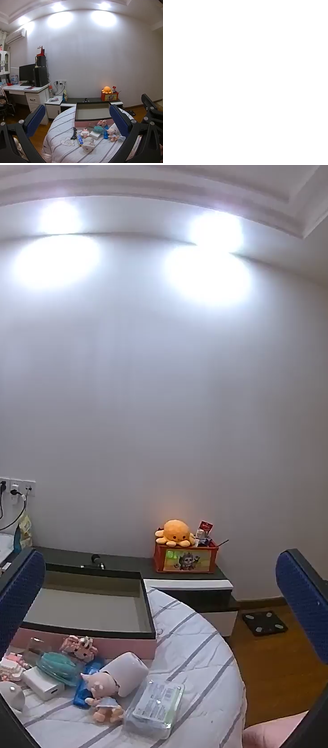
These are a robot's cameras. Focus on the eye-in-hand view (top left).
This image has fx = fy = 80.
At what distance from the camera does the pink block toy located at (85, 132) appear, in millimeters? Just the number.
323
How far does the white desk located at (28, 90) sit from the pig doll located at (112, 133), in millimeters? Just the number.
1290
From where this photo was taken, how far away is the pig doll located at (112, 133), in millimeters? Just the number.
296
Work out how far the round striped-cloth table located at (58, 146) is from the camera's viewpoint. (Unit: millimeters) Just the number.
243
